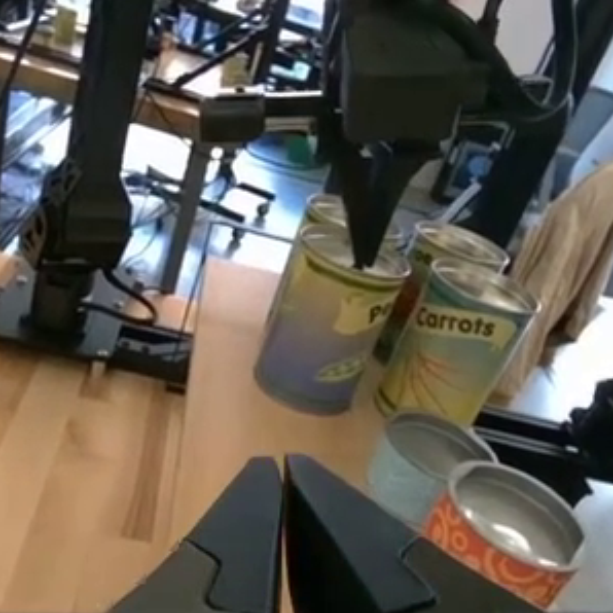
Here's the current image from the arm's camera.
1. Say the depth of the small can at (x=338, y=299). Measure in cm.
38.7 cm.
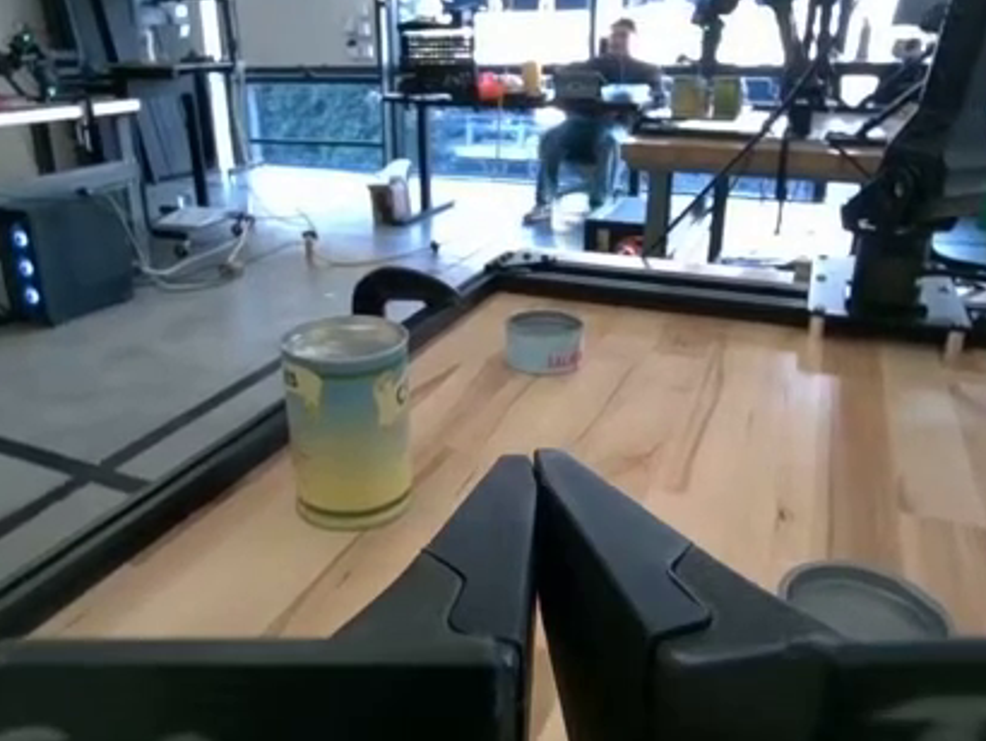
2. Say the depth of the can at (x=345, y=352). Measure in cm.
39.7 cm.
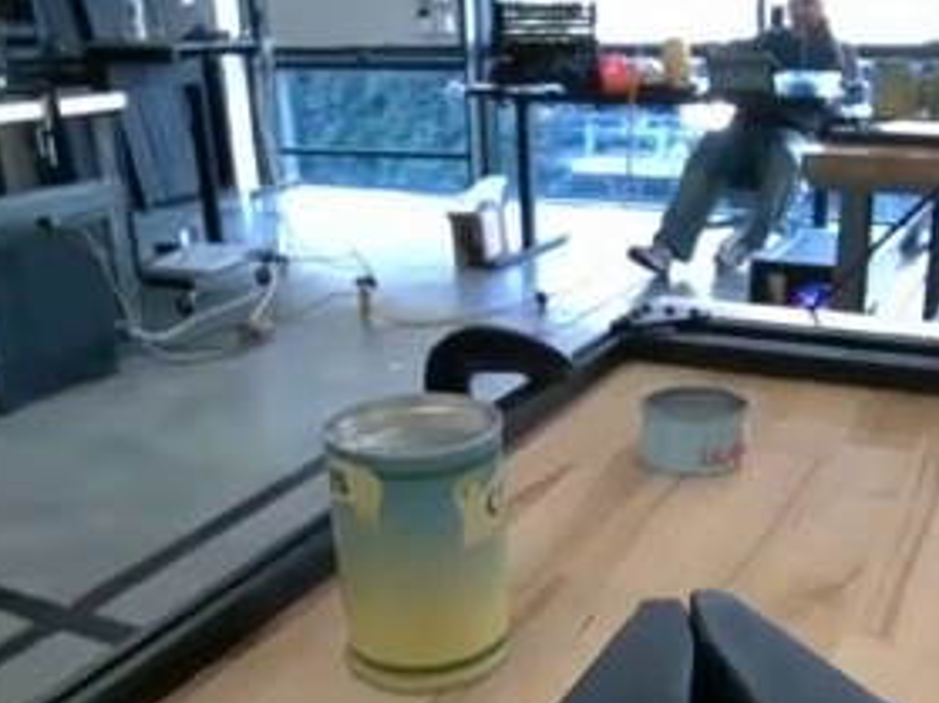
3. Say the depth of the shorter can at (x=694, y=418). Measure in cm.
62.2 cm.
